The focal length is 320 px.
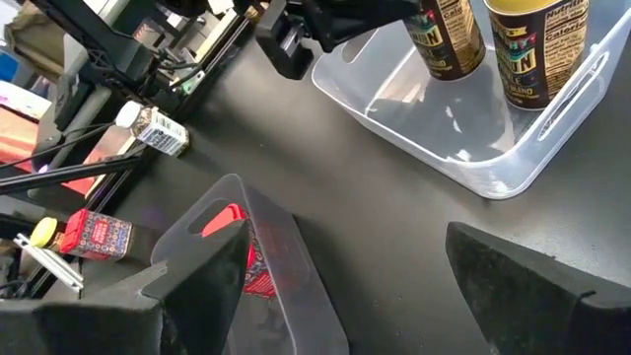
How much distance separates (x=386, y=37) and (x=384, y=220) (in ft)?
0.606

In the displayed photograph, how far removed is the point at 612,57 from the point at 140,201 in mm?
673

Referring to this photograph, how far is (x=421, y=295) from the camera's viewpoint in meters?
0.246

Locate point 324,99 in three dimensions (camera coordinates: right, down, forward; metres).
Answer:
(0.008, -0.103, 0.411)

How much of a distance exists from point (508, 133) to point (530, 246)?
0.091 meters

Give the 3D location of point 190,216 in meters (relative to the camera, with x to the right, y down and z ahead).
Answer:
(-0.131, 0.038, 0.328)

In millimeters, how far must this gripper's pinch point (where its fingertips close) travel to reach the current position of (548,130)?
158

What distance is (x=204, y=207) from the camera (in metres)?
0.326

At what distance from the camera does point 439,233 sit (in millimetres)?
258

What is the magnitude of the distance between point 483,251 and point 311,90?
0.380 metres

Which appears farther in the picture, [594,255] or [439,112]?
[439,112]

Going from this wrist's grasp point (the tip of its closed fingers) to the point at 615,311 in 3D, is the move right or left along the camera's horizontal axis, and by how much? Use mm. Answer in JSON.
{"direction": "right", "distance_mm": 40}

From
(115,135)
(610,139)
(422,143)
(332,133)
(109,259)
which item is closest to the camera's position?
(610,139)

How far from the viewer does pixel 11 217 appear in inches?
22.89

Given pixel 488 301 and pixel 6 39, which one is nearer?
pixel 488 301

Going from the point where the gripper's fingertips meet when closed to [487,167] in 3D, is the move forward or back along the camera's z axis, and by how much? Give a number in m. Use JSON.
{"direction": "forward", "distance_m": 0.070}

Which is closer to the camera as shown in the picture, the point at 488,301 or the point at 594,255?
the point at 488,301

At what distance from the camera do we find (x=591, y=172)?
21.5cm

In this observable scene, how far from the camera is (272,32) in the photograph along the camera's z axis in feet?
0.719

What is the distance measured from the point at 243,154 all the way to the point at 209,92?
0.744 feet

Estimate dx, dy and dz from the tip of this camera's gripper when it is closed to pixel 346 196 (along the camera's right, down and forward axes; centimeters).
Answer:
(1.8, 0.0, 21.8)

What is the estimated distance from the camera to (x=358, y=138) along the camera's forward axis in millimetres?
350

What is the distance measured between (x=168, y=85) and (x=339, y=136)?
40.7 centimetres

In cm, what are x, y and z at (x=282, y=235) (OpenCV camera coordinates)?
(-3.3, 5.2, 29.5)

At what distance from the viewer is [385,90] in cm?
35.1

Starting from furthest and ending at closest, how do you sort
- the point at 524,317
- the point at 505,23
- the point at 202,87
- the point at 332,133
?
the point at 202,87 > the point at 332,133 > the point at 505,23 > the point at 524,317

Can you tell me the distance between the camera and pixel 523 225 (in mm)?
226
